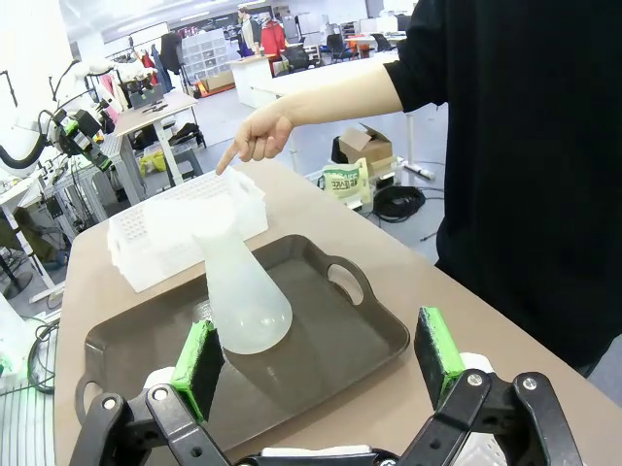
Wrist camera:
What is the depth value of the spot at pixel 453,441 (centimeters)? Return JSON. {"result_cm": 6.8}
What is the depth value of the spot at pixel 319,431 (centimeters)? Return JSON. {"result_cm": 32.6}
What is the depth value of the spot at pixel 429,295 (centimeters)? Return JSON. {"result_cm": 45.2}
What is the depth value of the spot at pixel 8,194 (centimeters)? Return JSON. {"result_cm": 160.2}
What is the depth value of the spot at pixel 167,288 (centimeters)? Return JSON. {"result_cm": 55.5}
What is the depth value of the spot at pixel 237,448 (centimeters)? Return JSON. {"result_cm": 32.0}
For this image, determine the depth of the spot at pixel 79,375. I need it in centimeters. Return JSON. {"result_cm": 42.2}
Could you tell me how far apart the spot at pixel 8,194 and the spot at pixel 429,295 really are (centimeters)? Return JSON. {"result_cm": 238.7}
